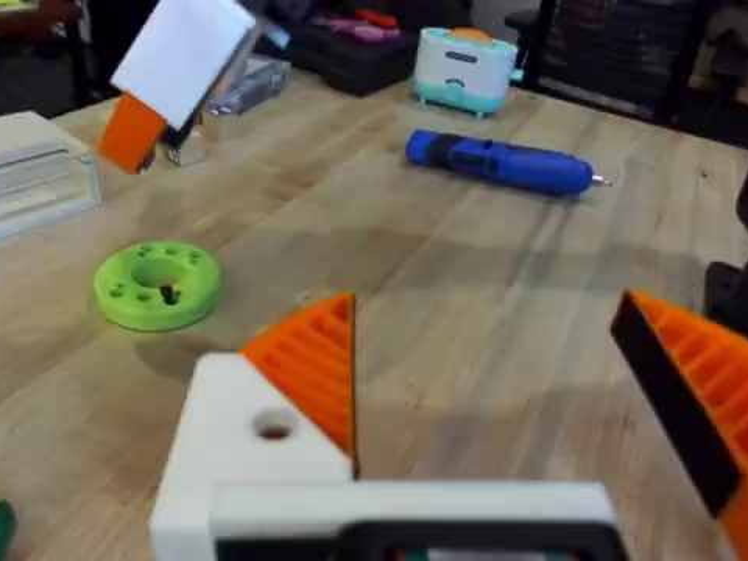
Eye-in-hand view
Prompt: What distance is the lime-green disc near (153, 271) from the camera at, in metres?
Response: 0.431

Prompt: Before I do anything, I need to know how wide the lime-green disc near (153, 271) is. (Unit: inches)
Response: 3.4

